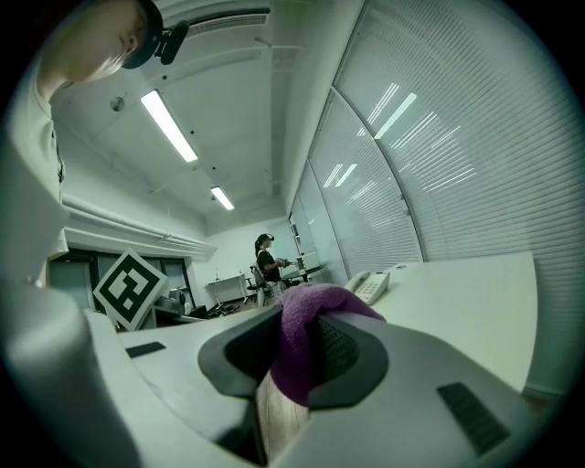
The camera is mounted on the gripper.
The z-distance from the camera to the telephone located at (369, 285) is 55 centimeters.
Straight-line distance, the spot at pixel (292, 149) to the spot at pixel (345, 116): 164 centimeters.
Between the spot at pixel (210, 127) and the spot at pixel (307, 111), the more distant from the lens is the spot at pixel (210, 127).
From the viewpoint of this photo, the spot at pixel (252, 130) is 224 centimeters away.
